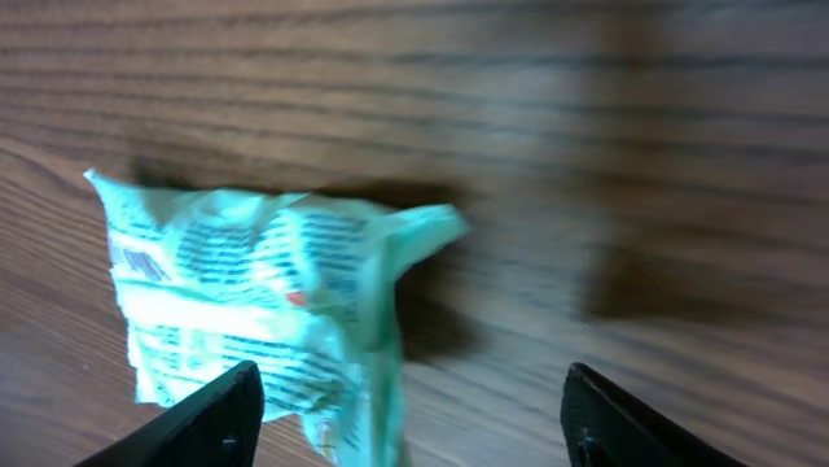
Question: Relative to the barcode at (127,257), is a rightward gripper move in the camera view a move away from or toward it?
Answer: away from

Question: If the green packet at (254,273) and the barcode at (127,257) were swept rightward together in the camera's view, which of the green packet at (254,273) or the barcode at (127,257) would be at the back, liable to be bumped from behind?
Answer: the barcode

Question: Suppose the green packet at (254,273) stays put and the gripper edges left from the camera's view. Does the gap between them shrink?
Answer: yes

